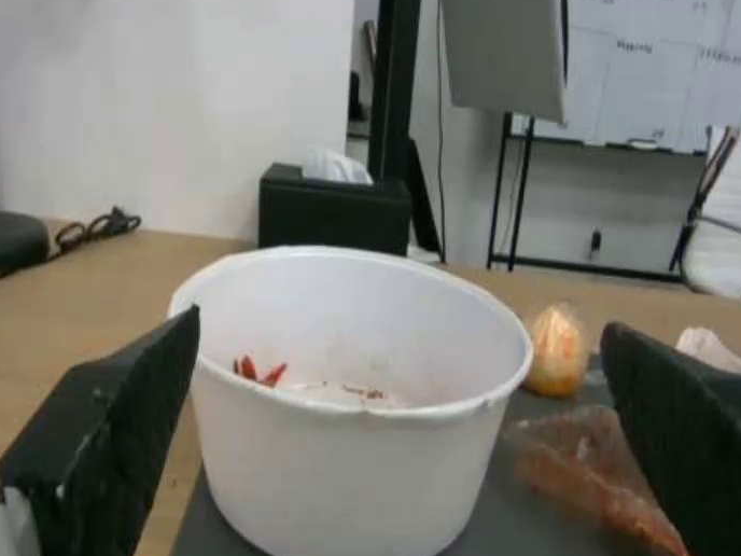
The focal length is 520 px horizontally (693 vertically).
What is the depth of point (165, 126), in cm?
77.7
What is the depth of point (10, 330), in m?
0.498
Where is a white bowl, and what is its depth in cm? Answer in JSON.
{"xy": [346, 482], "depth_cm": 26.2}
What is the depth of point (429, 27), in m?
2.737
